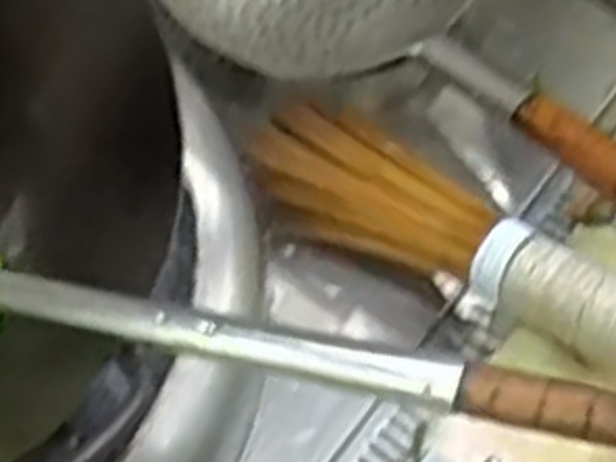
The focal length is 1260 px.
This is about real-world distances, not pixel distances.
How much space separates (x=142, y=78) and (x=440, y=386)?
0.244 meters

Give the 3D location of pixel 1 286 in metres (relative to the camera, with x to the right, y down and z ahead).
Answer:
(-0.149, 0.027, 0.611)

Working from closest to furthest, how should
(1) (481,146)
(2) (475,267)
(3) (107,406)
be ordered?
(3) (107,406), (2) (475,267), (1) (481,146)

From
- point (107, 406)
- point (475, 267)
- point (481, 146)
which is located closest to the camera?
point (107, 406)

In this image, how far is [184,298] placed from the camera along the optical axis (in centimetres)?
74.0

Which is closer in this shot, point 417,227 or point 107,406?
point 107,406

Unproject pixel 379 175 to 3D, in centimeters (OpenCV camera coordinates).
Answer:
(4.6, -3.5, 81.1)

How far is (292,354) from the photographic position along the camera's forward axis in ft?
1.880

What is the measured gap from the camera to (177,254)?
2.404ft

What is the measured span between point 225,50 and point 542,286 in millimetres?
289

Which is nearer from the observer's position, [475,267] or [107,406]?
[107,406]

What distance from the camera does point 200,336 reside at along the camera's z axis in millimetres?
582

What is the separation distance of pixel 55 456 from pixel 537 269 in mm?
303

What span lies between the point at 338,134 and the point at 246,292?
4.74 inches

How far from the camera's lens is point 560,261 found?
0.749 m

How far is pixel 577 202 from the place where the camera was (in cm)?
89.5

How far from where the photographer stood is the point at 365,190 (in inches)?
31.89

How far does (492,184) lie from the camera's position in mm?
892

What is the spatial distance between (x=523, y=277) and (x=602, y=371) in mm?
75

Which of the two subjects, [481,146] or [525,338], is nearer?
[525,338]

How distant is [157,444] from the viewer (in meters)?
0.751

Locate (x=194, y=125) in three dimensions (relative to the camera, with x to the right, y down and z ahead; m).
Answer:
(-0.074, -0.068, 0.829)

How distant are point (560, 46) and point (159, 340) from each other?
483 millimetres
